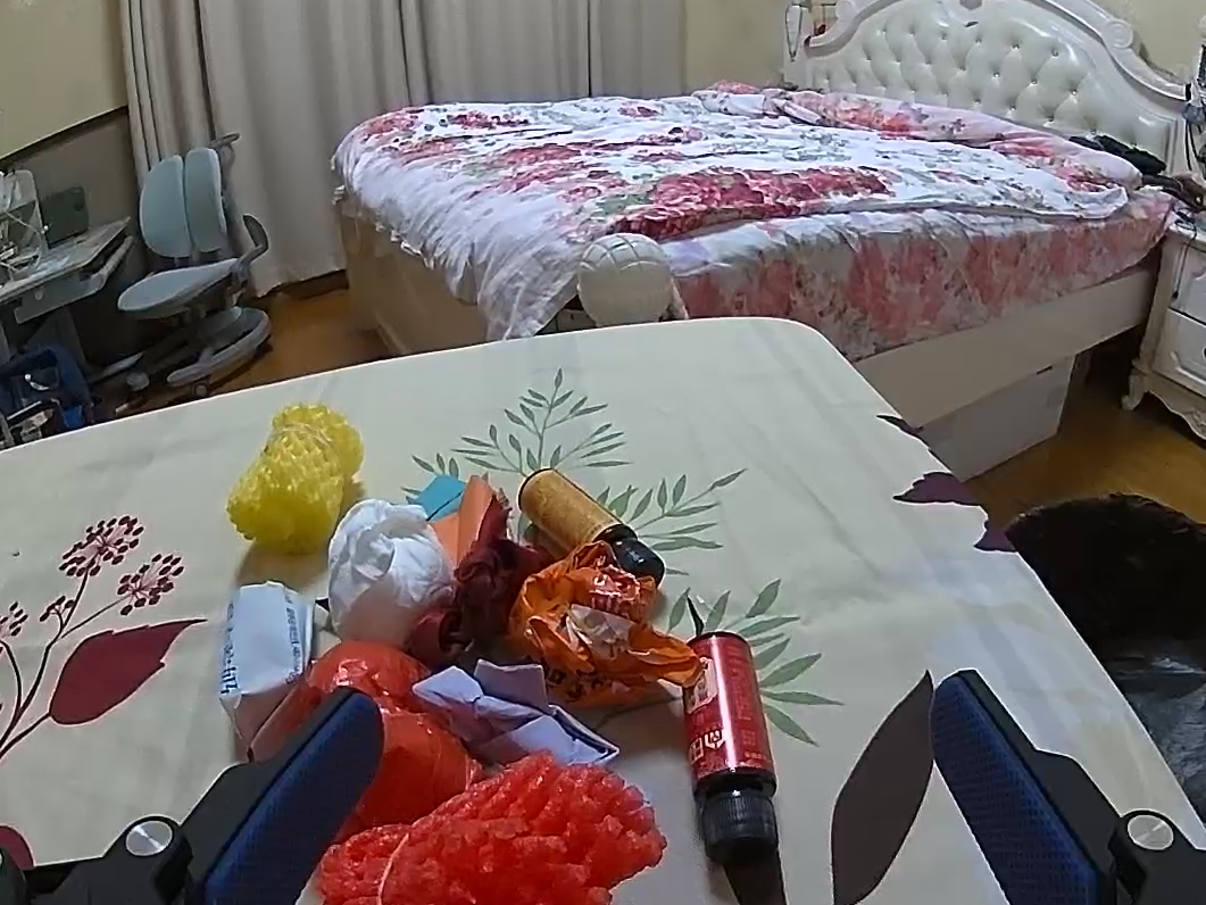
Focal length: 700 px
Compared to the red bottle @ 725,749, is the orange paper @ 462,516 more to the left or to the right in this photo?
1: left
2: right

1

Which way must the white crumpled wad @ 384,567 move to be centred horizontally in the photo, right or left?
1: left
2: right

2

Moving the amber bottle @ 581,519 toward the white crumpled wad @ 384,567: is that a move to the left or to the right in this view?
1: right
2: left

2

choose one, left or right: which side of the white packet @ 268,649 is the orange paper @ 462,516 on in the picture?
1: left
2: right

2

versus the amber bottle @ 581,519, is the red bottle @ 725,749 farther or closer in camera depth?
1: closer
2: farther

1

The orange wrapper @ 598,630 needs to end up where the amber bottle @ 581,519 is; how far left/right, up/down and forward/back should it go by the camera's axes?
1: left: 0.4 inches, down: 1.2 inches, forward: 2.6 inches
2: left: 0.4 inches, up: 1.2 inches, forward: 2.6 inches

2

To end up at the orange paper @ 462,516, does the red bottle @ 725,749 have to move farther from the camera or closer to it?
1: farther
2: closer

1

